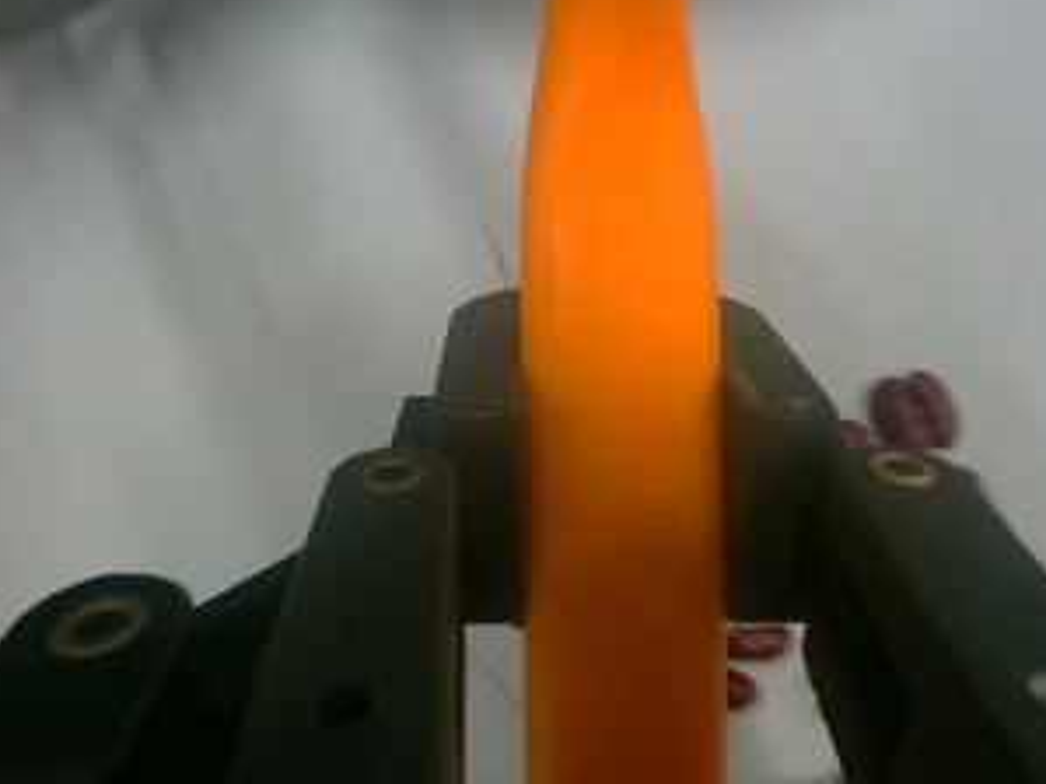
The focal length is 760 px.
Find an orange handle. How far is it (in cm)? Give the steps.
Pixel: (624, 610)
Edges: (526, 365), (718, 363)
Span in pixels = √((718 - 526)² + (365 - 363)²) = 192 px
Actual span ≈ 1.8 cm
Distance = focal length · actual span / span in pixels = 760 · 1.8 / 192 = 7.1 cm
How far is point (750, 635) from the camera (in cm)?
16.2
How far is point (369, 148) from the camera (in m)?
0.19
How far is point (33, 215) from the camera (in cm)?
20.3
